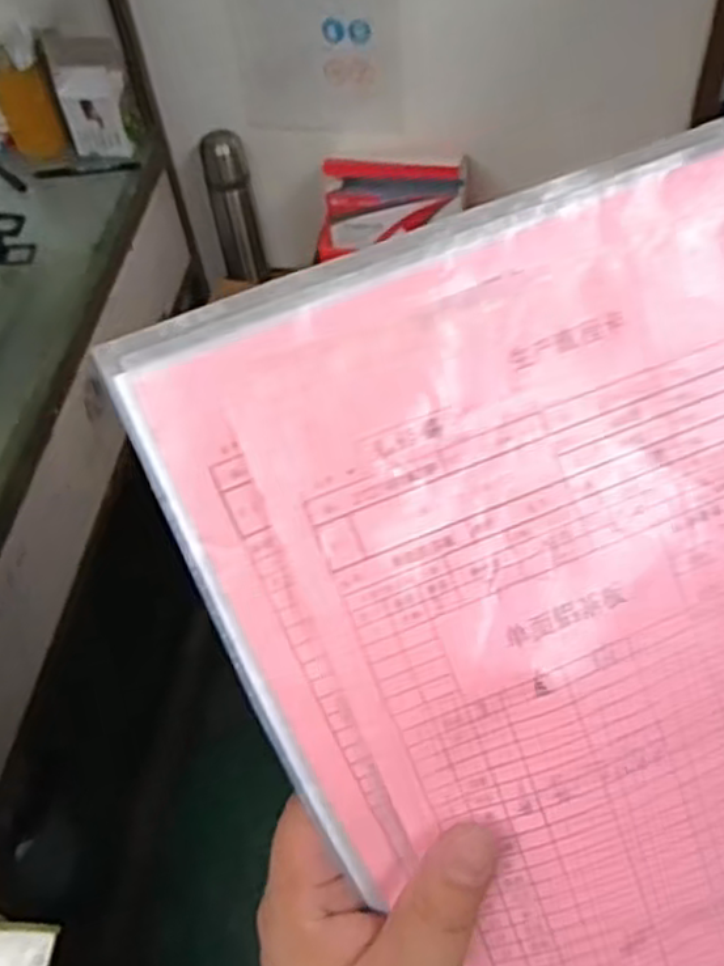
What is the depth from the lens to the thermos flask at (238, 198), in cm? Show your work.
Edge pixels: (217, 129), (251, 285)
Real size parallel to the image plane ≈ 22.6 cm
Size in pixels = √((251 − 217)² + (285 − 129)²) = 160 px
Focal length ≈ 890 px
Distance from the camera = focal length × real size / size in pixels = 890 × 22.6 / 160 = 125.7 cm
